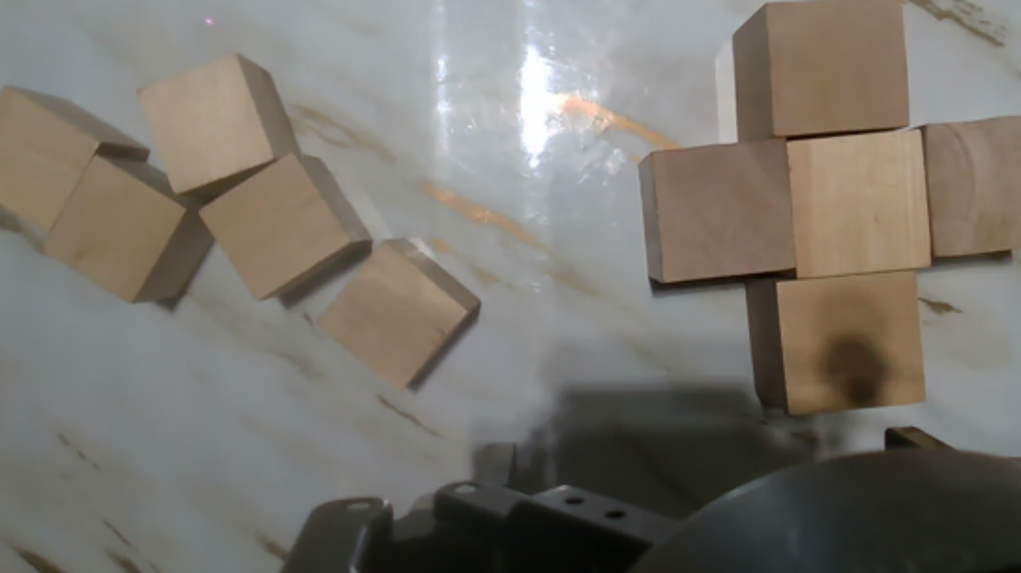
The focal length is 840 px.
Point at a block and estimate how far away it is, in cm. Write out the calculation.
Position in the image: (995, 167)
Opposite edges: (990, 120), (1001, 250)
Span in the image = sqrt((1001 - 990)**2 + (250 - 120)**2) = 130 px
Real span ~ 5.6 cm
Distance from the camera = focal length * real span / span in the image = 840 * 5.6 / 130 = 36.2 cm
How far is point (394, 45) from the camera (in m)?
0.425
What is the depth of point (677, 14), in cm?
42.4
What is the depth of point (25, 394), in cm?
42.8
